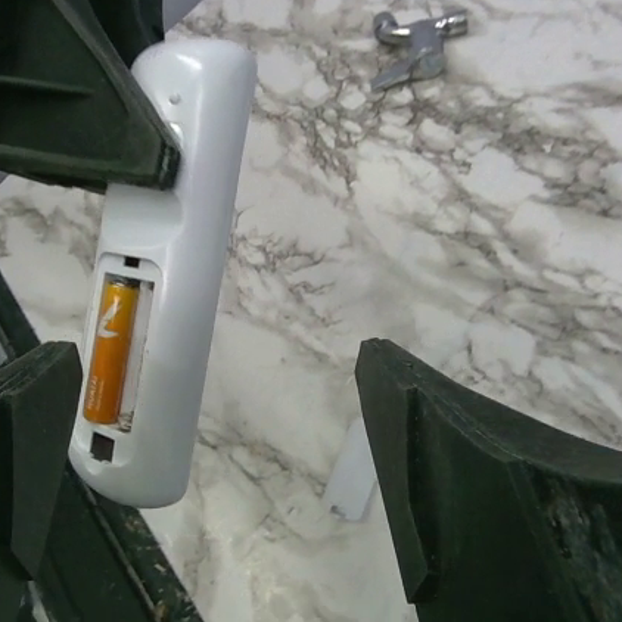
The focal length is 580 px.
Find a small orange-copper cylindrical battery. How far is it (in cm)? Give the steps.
Position in the image: (121, 291)
Opposite edges: (99, 423), (122, 278)
Span in the image = sqrt((122 - 99)^2 + (423 - 278)^2) = 147 px
Physical span: about 4.3 cm
Depth = focal length * physical span / span in the image = 580 * 4.3 / 147 = 17.0 cm
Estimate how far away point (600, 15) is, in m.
0.462
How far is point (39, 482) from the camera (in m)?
0.118
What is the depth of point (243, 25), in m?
0.644
